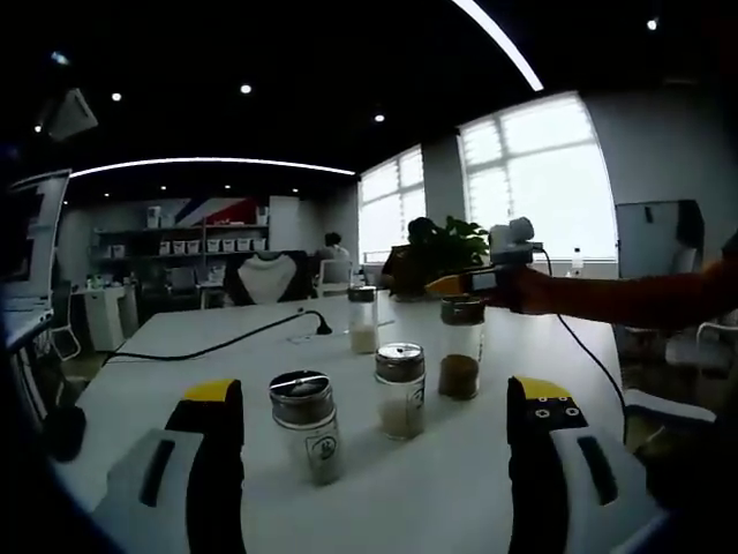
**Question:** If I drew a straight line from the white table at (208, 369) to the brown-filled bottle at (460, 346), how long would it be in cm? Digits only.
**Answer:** 39.4

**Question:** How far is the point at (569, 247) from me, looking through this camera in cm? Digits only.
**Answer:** 176.2

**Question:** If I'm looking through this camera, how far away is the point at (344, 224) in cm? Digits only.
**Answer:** 491.0

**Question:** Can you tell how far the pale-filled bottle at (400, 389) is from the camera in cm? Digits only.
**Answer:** 19.0

